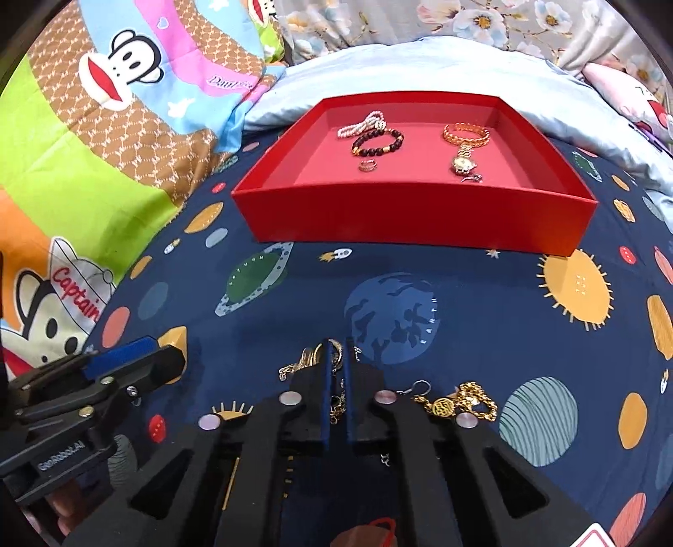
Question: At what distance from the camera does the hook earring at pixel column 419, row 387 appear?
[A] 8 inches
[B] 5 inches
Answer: B

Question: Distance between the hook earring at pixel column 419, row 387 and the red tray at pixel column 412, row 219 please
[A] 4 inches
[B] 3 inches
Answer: A

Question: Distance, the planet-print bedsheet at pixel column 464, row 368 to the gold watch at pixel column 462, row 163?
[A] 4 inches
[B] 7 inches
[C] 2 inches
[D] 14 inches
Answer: B

